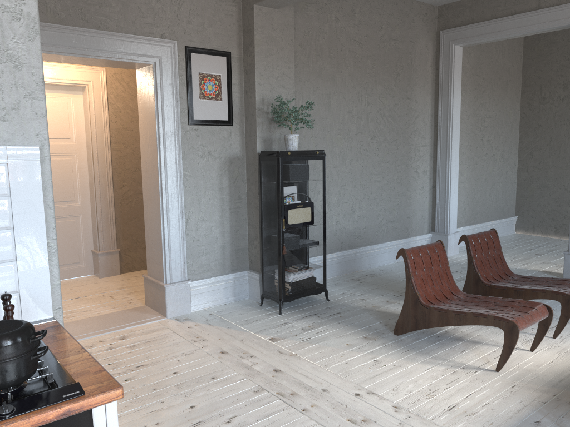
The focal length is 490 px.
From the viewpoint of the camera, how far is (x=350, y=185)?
18.8ft

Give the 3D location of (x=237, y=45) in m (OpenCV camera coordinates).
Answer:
(-0.64, -1.57, 4.60)

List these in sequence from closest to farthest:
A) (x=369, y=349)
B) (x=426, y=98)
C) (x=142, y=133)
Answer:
1. (x=369, y=349)
2. (x=142, y=133)
3. (x=426, y=98)

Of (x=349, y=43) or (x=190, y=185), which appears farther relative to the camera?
(x=349, y=43)

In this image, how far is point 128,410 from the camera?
2849mm

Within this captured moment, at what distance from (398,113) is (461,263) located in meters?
2.06

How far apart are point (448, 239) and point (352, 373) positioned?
3.78 m

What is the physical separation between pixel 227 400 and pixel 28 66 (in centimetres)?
209

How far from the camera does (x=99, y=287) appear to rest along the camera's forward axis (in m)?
5.35

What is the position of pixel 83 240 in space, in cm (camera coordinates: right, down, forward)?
(-261, 32, 578)

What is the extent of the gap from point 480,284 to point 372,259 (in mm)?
1955

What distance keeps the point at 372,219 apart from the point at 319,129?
54.3 inches

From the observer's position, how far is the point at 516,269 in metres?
5.92

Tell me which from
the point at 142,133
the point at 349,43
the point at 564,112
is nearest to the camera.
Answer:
the point at 142,133

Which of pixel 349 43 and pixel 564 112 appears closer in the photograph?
pixel 349 43

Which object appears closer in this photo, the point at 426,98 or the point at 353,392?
the point at 353,392

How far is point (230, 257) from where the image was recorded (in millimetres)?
4778

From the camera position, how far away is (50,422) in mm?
1257

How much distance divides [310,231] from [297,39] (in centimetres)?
200

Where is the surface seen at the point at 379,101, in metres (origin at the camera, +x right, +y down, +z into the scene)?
(0.88, -1.35, 5.92)

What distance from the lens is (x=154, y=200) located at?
4352mm

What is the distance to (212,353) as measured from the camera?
3.62 meters

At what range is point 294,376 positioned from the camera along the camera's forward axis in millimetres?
3247
